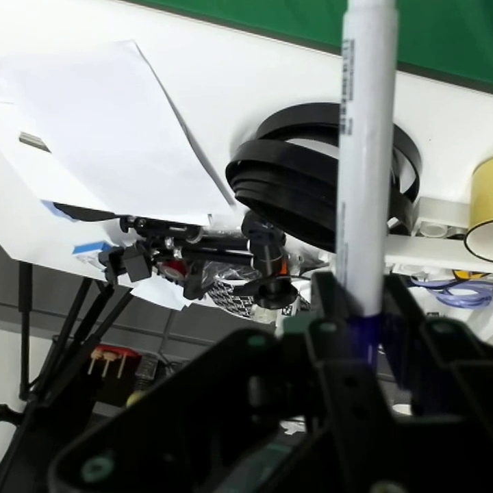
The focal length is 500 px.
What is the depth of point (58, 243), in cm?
101.1
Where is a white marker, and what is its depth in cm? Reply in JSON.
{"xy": [372, 66], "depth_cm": 13.2}
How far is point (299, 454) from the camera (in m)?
0.089
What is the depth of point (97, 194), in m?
0.764
